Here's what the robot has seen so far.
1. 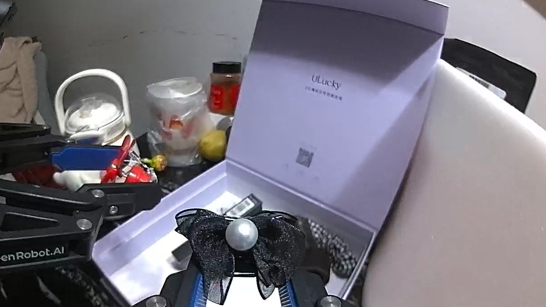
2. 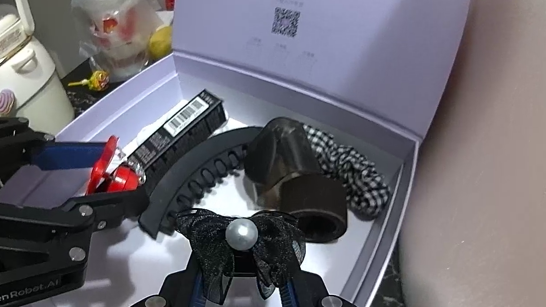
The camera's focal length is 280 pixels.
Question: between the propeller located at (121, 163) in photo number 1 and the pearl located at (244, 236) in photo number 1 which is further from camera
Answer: The propeller.

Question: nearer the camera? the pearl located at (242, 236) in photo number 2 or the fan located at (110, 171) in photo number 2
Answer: The pearl.

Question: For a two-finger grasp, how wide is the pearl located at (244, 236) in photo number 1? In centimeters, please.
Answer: 1.2 centimeters.

